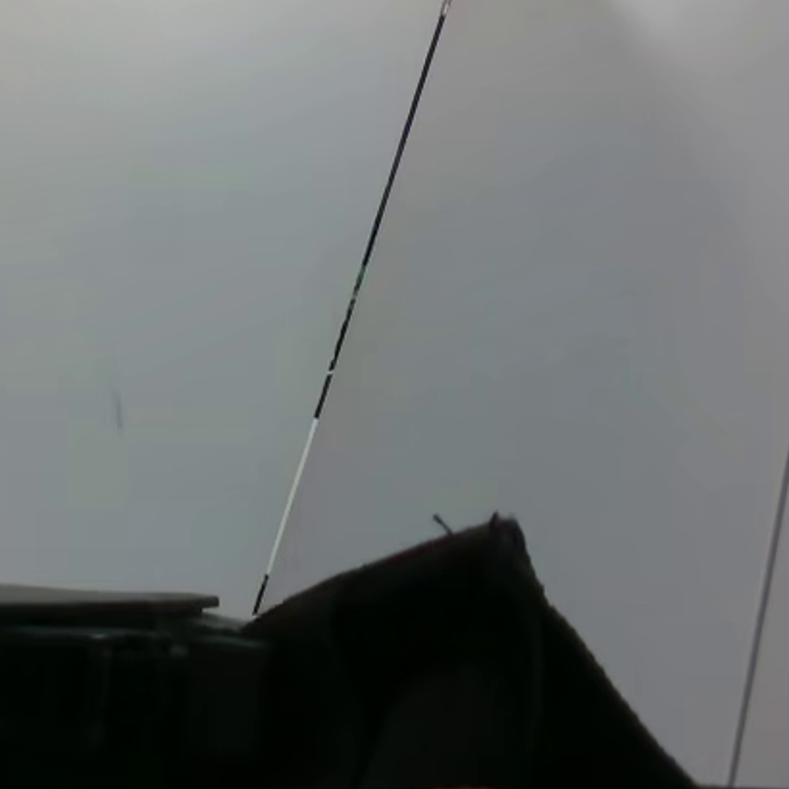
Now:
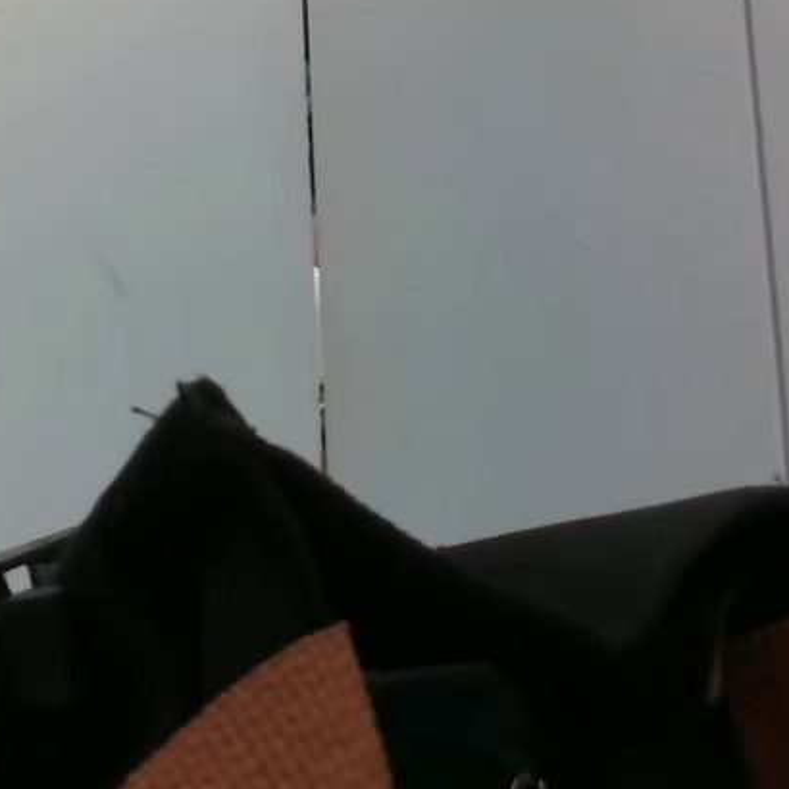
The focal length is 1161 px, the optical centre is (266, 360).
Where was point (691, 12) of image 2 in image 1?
[755, 360]
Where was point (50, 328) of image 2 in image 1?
[44, 413]
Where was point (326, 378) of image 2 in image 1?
[283, 562]
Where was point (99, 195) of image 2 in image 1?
[140, 309]
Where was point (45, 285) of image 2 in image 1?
[56, 372]
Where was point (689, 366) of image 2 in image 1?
[655, 682]
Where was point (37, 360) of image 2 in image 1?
[19, 439]
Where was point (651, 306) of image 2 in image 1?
[634, 612]
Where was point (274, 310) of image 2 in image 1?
[257, 479]
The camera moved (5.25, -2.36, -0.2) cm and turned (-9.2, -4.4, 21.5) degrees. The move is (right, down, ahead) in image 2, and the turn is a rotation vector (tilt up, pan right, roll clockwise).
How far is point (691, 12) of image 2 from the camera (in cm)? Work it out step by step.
Same point in image 1: (755, 360)
Lens distortion: small
With the camera's turn undone = (755, 360) rotated by (9.2, 4.4, -21.5) degrees = (804, -37)
Disparity in x = 804 − 691 = 113 px
Pixels from centre = 804 − 266 = 538 px
Depth = (focal length × move right − pixels from centre × move ahead) ÷ disparity = (1161 × 5.25 − 538 × (-0.2)) ÷ 113 = (6095.25 − (-107.6)) ÷ 113 = 6202.85 ÷ 113 = 54.9 cm
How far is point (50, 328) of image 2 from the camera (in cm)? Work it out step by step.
Same point in image 1: (44, 413)
Lens distortion: small
With the camera's turn undone = (44, 413) rotated by (9.2, 4.4, -21.5) degrees = (133, 291)
Disparity in x = 133 − 50 = 83 px
Pixels from centre = 133 − 266 = -133 px
Depth = (focal length × move right − pixels from centre × move ahead) ÷ disparity = (1161 × 5.25 − (-133) × (-0.2)) ÷ 83 = (6095.25 − 26.6) ÷ 83 = 6068.65 ÷ 83 = 73.1 cm
